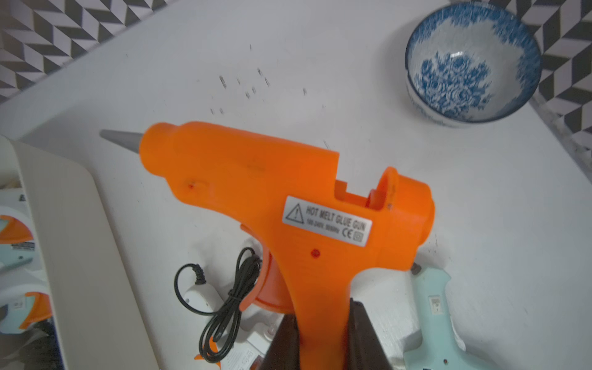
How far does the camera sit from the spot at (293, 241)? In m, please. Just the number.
0.07
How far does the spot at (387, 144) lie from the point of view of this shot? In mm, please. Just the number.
238
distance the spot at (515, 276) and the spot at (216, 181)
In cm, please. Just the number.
29
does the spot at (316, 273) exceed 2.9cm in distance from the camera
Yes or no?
Yes
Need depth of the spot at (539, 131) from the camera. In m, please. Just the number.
0.22
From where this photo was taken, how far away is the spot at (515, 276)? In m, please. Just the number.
0.20
